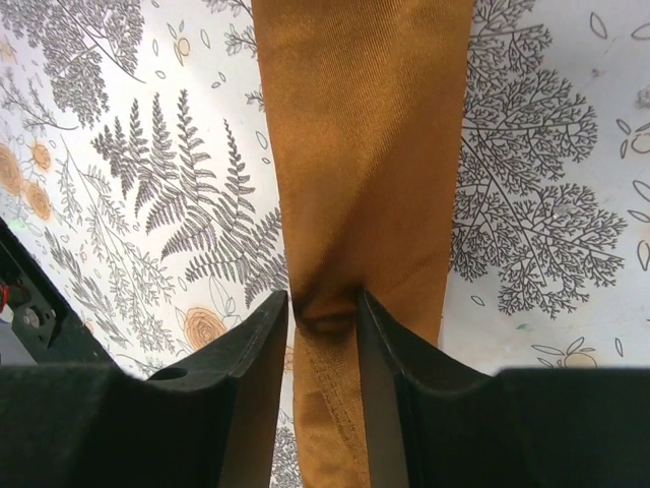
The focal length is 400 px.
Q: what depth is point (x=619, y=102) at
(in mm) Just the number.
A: 114
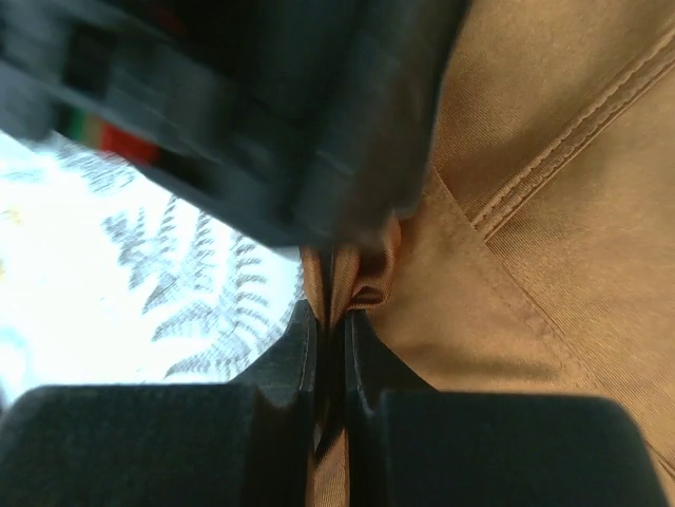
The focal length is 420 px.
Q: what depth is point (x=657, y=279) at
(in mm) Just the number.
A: 116
